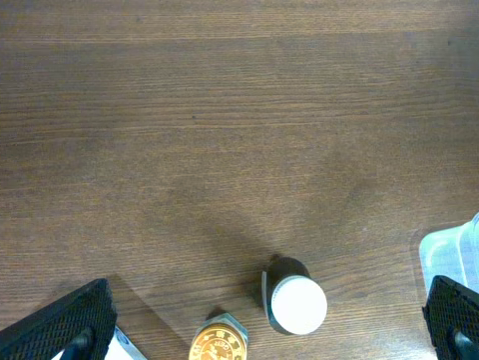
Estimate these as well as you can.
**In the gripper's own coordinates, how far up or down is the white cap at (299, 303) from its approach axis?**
down: 67 millimeters

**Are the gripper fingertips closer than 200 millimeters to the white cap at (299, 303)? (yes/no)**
yes

